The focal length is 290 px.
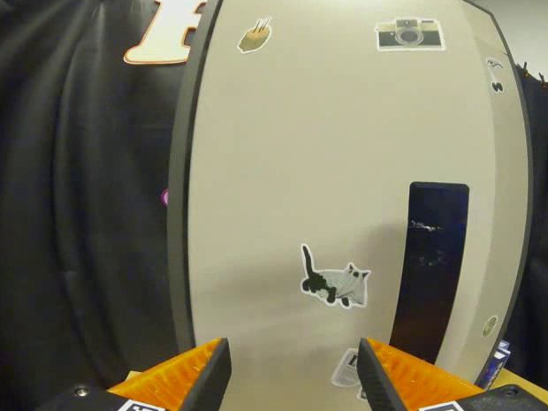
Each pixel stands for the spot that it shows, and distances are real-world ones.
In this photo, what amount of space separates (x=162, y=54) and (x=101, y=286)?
2.061 ft

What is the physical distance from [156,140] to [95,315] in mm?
478

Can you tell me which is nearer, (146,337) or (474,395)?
(474,395)

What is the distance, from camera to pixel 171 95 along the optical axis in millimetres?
558

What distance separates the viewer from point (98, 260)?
1.817 ft

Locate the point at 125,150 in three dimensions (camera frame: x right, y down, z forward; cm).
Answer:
(-33.1, -14.1, 55.5)

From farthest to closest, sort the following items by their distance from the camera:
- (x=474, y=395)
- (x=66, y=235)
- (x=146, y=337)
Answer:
(x=146, y=337) > (x=66, y=235) > (x=474, y=395)

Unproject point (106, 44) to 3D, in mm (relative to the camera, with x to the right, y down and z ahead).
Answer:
(-436, -472, 512)

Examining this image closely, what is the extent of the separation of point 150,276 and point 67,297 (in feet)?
0.707

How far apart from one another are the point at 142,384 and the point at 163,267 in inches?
21.72

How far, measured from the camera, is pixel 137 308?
1.921ft

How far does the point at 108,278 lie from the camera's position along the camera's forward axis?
1.848ft

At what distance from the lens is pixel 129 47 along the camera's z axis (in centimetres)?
52.6

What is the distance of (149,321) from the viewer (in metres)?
0.595

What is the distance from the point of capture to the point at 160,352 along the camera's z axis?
1.980 feet

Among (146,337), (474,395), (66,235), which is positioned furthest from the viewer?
(146,337)

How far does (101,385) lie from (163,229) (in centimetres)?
49.7

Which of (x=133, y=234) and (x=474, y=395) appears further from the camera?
(x=133, y=234)

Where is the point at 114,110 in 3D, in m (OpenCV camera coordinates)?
(-0.366, -0.249, 0.539)

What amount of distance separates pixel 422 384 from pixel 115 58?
0.803 metres

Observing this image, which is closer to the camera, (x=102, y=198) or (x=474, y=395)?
(x=474, y=395)

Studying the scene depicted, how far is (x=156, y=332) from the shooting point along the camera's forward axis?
0.600 m

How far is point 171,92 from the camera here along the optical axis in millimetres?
557
